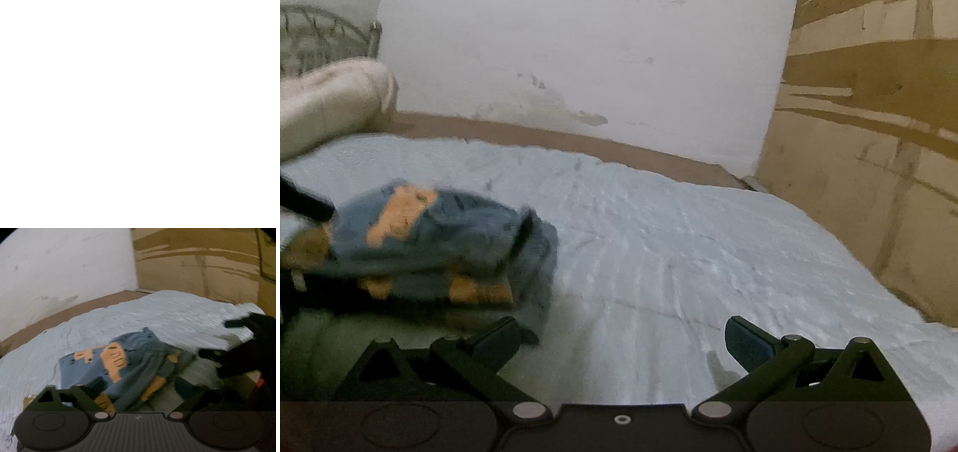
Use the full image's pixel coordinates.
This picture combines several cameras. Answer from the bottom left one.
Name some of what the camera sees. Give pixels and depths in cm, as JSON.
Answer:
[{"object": "pants", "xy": [131, 362], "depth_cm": 20.1}, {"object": "pale blue bed cover", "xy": [155, 317], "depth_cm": 44.2}]

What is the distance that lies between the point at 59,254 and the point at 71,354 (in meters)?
1.353

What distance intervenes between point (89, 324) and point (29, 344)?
32.9 cm

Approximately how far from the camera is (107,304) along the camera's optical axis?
0.971 metres

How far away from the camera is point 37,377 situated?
0.826 feet

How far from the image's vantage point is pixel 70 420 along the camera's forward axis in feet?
0.158

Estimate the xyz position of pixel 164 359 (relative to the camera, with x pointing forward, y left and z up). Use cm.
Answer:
(20.6, -4.1, -2.0)

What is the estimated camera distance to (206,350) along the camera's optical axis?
0.185 metres

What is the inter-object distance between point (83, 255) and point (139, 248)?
62.0 cm

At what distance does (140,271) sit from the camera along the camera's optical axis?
1.300m

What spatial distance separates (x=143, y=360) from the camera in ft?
0.647

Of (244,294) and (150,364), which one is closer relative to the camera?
(150,364)

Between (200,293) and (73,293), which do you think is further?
(73,293)

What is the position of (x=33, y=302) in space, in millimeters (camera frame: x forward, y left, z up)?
(957, 1136, 476)

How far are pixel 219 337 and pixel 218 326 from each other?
77 millimetres

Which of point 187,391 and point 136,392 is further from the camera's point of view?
point 136,392

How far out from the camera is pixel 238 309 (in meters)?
0.386

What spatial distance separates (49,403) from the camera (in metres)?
0.060
